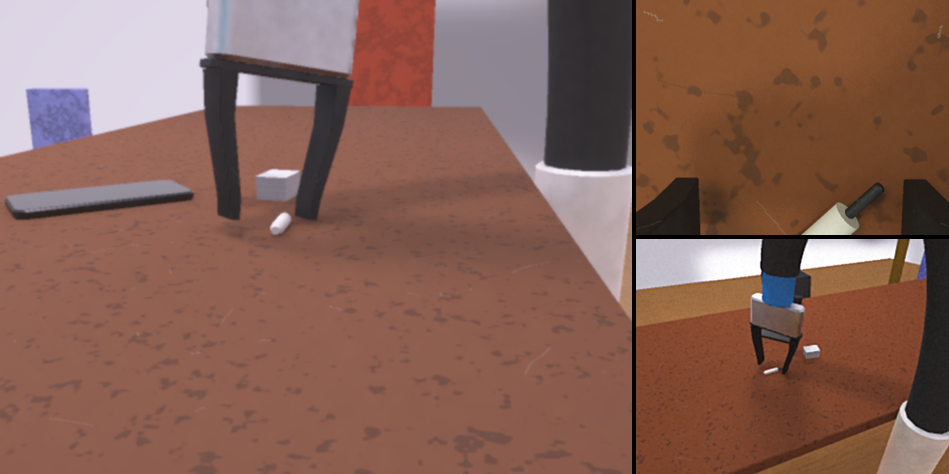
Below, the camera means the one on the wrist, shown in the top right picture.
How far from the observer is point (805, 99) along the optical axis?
0.149 meters

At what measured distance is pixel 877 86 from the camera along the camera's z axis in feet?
0.473

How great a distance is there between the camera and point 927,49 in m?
0.139

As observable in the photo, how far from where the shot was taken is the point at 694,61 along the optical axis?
0.497ft

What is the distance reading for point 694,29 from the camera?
0.488ft

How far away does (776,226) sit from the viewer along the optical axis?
16.2cm

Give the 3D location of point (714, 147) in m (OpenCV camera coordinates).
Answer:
(-0.025, 0.009, 0.158)

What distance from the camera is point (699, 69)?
15.2cm

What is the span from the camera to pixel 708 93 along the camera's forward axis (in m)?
0.154

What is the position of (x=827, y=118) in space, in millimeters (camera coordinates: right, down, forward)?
(10, 0, 149)

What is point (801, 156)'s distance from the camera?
0.154m

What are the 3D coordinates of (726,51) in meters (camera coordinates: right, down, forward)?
(-0.020, -0.020, 0.149)
